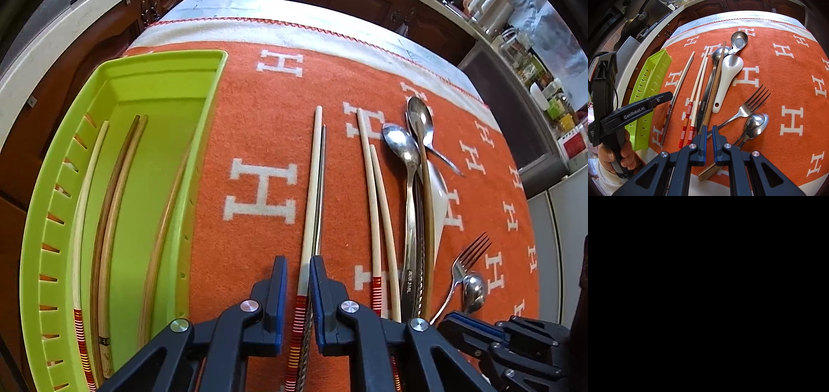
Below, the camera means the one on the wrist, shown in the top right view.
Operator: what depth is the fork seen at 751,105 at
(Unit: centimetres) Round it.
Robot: approx. 13 cm
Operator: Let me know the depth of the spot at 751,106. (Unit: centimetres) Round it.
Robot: approx. 13 cm
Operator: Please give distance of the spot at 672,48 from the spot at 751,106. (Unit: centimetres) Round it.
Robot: approx. 33 cm
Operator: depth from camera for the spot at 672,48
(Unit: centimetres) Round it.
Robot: approx. 28 cm
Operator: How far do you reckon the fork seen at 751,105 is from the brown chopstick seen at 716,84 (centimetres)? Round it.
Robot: approx. 6 cm
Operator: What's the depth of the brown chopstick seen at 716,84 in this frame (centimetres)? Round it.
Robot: approx. 15 cm
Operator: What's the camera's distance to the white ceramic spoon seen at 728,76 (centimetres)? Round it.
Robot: approx. 14 cm
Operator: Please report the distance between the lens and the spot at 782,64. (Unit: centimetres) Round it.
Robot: approx. 12 cm
